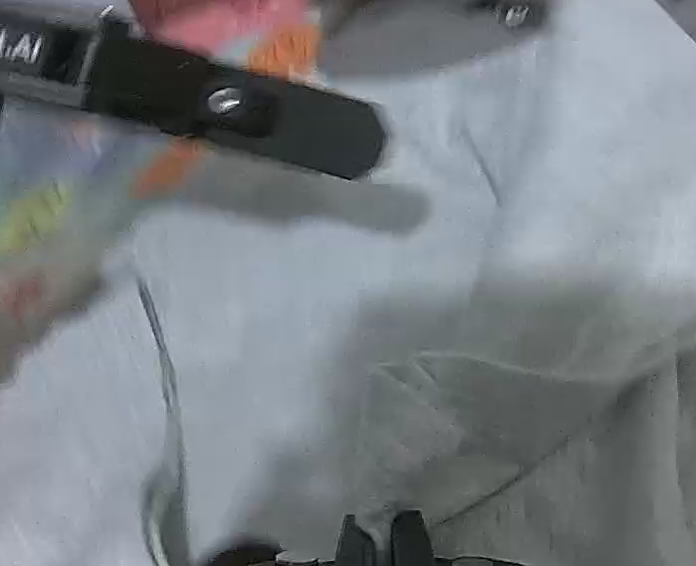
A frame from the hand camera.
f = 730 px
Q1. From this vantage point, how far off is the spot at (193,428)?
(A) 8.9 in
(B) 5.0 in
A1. (A) 8.9 in

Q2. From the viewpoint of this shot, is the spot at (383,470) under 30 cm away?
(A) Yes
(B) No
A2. (A) Yes

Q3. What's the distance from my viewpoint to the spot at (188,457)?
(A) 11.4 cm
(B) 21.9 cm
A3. (B) 21.9 cm

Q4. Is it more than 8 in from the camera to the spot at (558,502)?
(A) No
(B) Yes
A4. (A) No

